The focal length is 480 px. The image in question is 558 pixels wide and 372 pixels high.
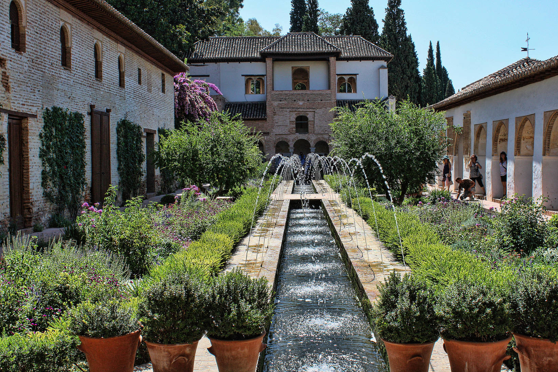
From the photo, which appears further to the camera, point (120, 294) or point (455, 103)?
point (455, 103)

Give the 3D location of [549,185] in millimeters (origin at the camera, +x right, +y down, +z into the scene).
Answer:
(7081, -22, 12218)

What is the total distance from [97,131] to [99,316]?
10.7m

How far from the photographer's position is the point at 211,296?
328 cm

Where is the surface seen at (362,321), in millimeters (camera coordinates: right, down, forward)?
(941, 1520, 5349)

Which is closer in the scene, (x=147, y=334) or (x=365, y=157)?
(x=147, y=334)

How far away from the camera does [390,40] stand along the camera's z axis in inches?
1424

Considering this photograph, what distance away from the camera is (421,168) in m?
12.6

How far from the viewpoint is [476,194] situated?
16404mm

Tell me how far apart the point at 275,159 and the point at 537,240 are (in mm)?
22849

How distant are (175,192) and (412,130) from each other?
35.1 feet

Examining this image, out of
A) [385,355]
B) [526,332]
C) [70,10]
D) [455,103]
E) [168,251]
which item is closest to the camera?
[526,332]

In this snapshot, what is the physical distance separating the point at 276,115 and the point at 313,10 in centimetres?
1747

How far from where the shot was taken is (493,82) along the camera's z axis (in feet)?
44.7

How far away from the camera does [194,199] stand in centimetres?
1237

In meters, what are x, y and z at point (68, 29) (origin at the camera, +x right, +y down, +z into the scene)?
(-5.02, -3.73, 11.48)

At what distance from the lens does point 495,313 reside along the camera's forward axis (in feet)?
9.67

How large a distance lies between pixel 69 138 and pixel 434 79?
115 ft

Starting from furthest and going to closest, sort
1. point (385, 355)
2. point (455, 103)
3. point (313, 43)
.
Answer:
point (313, 43)
point (455, 103)
point (385, 355)

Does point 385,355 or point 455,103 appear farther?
point 455,103

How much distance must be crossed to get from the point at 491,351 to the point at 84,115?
11565mm

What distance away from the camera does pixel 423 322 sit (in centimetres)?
309

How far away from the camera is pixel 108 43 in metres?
13.9
